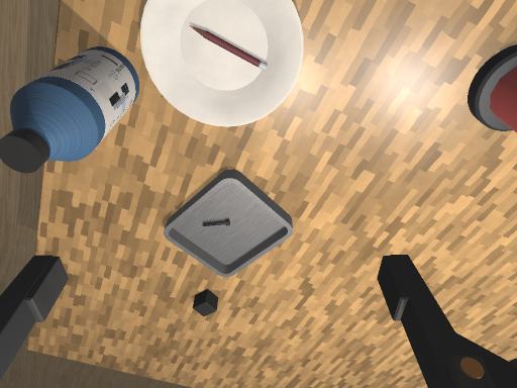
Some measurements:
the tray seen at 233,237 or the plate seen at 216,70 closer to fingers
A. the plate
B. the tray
A.

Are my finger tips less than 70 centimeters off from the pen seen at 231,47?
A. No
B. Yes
B.

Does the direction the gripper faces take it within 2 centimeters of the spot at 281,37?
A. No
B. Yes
A.

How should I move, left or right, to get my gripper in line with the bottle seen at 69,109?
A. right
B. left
B.

